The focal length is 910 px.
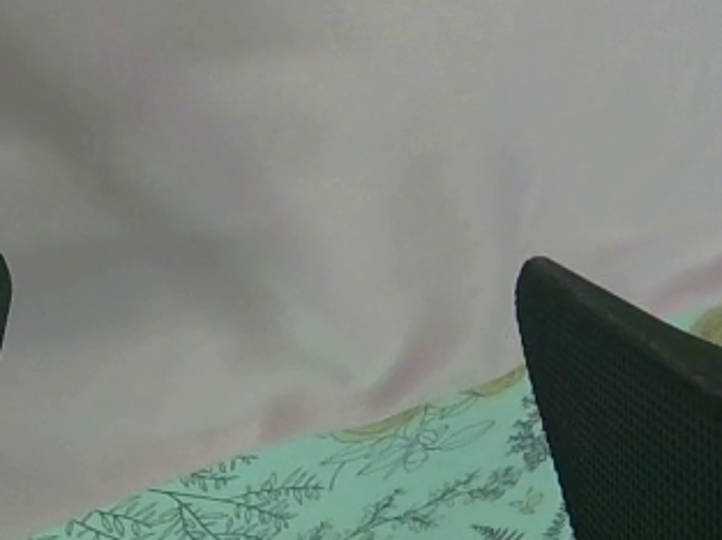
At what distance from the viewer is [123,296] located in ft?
0.642

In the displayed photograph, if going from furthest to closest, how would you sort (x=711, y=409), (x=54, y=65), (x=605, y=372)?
(x=54, y=65), (x=605, y=372), (x=711, y=409)

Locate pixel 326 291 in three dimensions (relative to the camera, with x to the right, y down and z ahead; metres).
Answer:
(-0.009, 0.005, 0.228)

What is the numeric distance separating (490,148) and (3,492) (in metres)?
0.142

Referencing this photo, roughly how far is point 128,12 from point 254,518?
0.545ft

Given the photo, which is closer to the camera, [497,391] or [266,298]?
[266,298]

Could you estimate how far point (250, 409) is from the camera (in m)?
0.240

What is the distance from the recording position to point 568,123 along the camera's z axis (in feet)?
0.768

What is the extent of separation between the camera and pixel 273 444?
254 mm

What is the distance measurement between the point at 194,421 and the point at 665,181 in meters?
0.150

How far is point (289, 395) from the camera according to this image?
0.245 meters

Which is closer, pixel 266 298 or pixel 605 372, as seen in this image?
pixel 605 372

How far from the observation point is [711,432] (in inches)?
3.54

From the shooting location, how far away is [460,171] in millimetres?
225

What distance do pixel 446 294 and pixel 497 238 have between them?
0.067 feet

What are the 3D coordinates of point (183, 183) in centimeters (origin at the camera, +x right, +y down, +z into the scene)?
(-3.7, -1.8, 18.5)

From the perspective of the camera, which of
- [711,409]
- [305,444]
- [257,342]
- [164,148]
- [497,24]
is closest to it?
[711,409]

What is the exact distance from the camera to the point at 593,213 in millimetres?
263

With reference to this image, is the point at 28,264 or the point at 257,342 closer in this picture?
the point at 28,264

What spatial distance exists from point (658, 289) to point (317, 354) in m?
0.126

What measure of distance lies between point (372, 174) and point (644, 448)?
117 mm

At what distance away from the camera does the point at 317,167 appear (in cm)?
20.1

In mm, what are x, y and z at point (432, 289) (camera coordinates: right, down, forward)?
(19, 5, 247)
